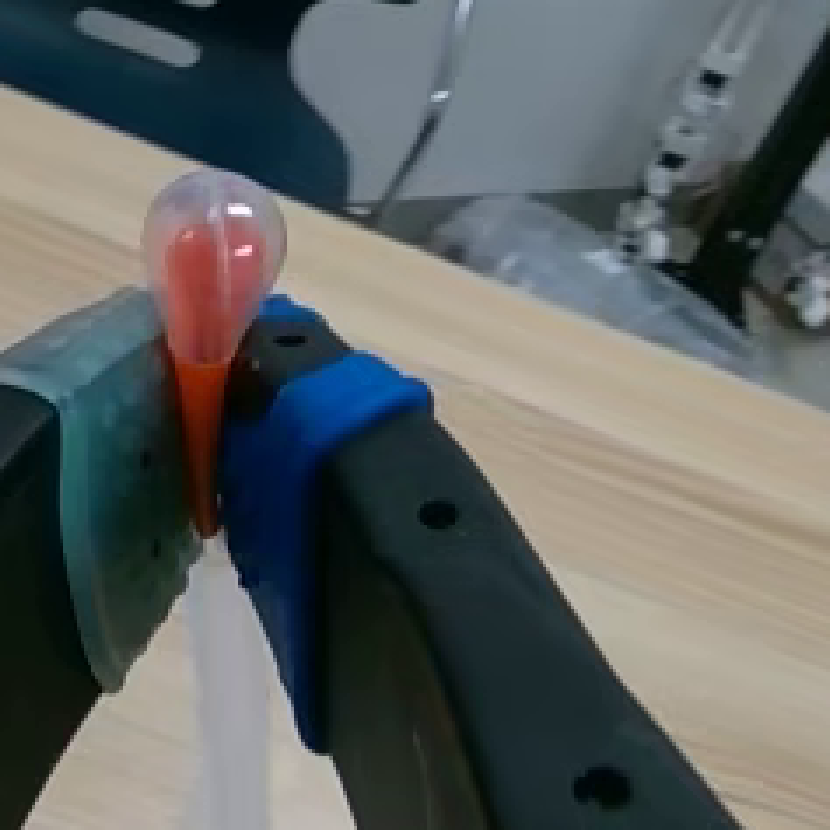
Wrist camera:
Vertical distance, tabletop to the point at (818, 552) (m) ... 0.00
